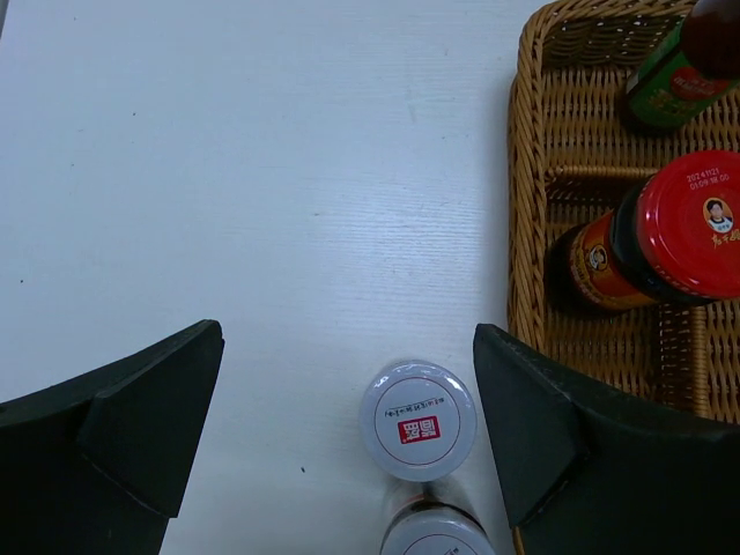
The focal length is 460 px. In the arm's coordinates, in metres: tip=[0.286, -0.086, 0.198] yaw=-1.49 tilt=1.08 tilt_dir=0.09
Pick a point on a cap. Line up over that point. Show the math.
Cap: pixel (417, 411)
Going straight down, the gripper lands at: (363, 354)
Offset right in the picture ≈ 0.031 m
Offset up in the picture ≈ -0.033 m
Picture right, in the arm's axes = (cos(yaw), sin(yaw)) = (cos(-1.49), sin(-1.49)) = (0.081, -0.997)
Picture up, in the arm's axes = (-sin(yaw), cos(yaw)) = (0.997, 0.081)
Move = offset right × picture right + offset up × picture up = 0.031 × (0.081, -0.997) + (-0.033) × (0.997, 0.081) = (-0.030, -0.034) m
New position = tip + move = (0.286, -0.086) + (-0.030, -0.034) = (0.256, -0.120) m
Length of the move = √((-0.030)² + (-0.034)²) = 0.045 m
Already lined up (within 0.02 m)? 0.045 ≥ 0.02, so no
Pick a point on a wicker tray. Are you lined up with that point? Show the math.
Wicker tray: pixel (602, 34)
Going straight down, the gripper lands at: (363, 354)
Offset right in the picture ≈ 0.171 m
Offset up in the picture ≈ 0.220 m
Picture right, in the arm's axes = (cos(yaw), sin(yaw)) = (cos(-1.49), sin(-1.49)) = (0.081, -0.997)
Picture up, in the arm's axes = (-sin(yaw), cos(yaw)) = (0.997, 0.081)
Move = offset right × picture right + offset up × picture up = 0.171 × (0.081, -0.997) + 0.220 × (0.997, 0.081) = (0.233, -0.153) m
New position = tip + move = (0.286, -0.086) + (0.233, -0.153) = (0.519, -0.239) m
Length of the move = √(0.233² + (-0.153)²) = 0.279 m
Lined up (within 0.02 m)? 0.279 ≥ 0.02, so no
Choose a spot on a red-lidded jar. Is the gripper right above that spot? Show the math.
Red-lidded jar: pixel (666, 248)
Going straight down, the gripper lands at: (363, 354)
Offset right in the picture ≈ 0.134 m
Offset up in the picture ≈ 0.038 m
Picture right, in the arm's axes = (cos(yaw), sin(yaw)) = (cos(-1.49), sin(-1.49)) = (0.081, -0.997)
Picture up, in the arm's axes = (-sin(yaw), cos(yaw)) = (0.997, 0.081)
Move = offset right × picture right + offset up × picture up = 0.134 × (0.081, -0.997) + 0.038 × (0.997, 0.081) = (0.049, -0.131) m
New position = tip + move = (0.286, -0.086) + (0.049, -0.131) = (0.335, -0.217) m
Length of the move = √(0.049² + (-0.131)²) = 0.140 m
Lined up (within 0.02 m)? 0.140 ≥ 0.02, so no
